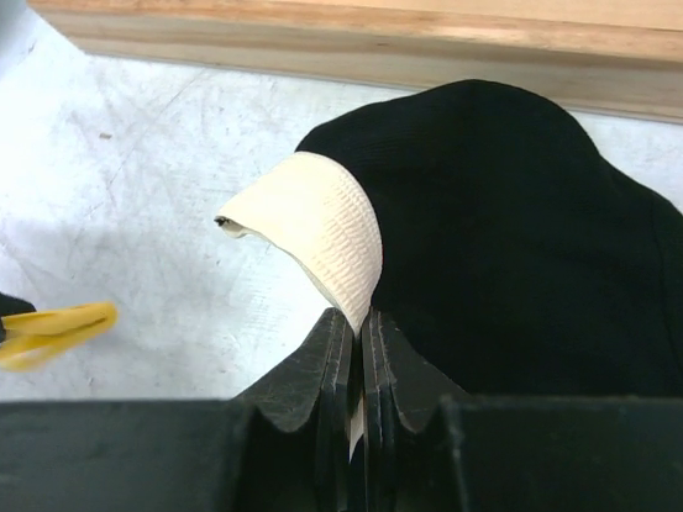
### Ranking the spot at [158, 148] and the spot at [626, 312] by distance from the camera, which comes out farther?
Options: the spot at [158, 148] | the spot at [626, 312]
the spot at [158, 148]

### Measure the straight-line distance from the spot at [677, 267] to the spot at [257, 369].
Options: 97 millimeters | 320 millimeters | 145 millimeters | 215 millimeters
215 millimeters

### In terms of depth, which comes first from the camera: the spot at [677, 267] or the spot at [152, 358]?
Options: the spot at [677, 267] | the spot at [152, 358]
the spot at [677, 267]

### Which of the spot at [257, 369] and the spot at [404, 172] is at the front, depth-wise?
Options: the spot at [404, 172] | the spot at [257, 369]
the spot at [404, 172]

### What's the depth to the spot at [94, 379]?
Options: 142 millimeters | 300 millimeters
300 millimeters

